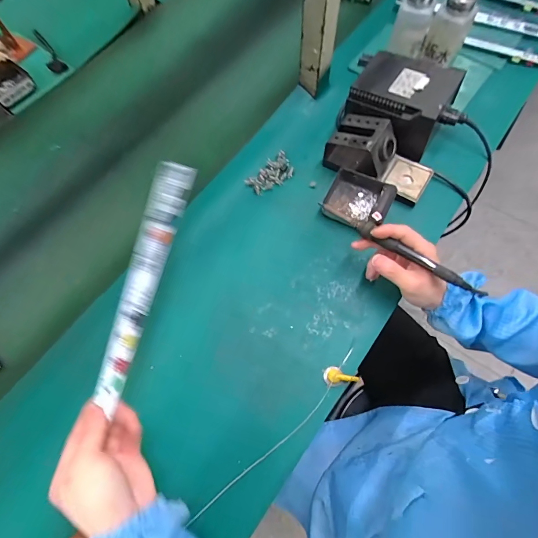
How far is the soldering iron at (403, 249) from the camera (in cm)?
41.9
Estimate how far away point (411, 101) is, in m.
0.496
